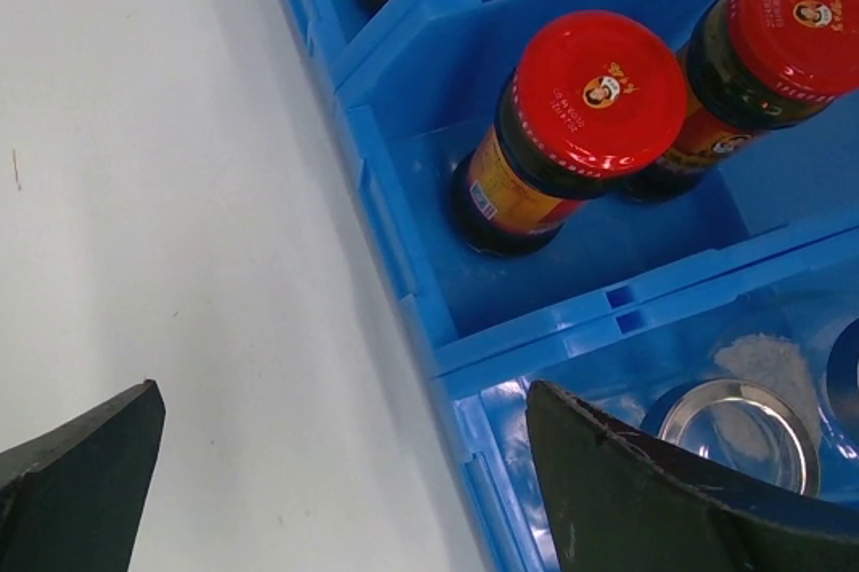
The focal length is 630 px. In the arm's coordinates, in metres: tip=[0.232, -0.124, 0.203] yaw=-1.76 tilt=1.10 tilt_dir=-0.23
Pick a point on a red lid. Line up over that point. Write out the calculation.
Red lid: pixel (599, 93)
Where the gripper would land: (318, 432)
Offset right in the image ≈ 0.101 m
Offset up in the image ≈ 0.120 m
Image right, in the arm's axes = (cos(yaw), sin(yaw)) = (cos(-1.76), sin(-1.76)) = (-0.188, -0.982)
Image up, in the arm's axes = (-sin(yaw), cos(yaw)) = (0.982, -0.188)
Move = offset right * image right + offset up * image up = 0.101 * (-0.188, -0.982) + 0.120 * (0.982, -0.188) = (0.099, -0.122) m
Goal = tip + move = (0.232, -0.124) + (0.099, -0.122) = (0.331, -0.246) m
Length of the move = sqrt(0.099^2 + (-0.122)^2) = 0.157 m
Lined up before the move (within 0.02 m)? 0.157 >= 0.02, so no
